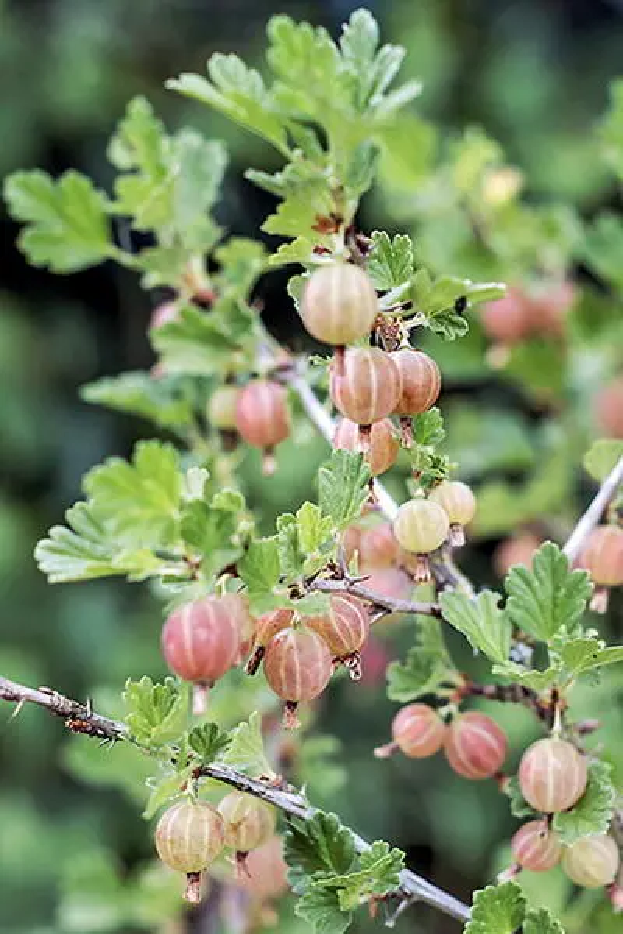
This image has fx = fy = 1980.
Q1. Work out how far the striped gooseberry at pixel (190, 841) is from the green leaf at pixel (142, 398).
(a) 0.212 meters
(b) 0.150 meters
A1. a

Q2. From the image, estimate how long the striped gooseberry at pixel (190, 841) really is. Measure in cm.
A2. 2.0 centimeters

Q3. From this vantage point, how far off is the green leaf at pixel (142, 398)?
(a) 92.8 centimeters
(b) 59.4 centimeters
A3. b

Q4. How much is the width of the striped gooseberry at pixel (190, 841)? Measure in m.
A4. 0.014 meters

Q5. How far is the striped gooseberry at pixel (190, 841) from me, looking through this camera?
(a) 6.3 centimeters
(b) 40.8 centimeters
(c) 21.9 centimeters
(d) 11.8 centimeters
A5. b

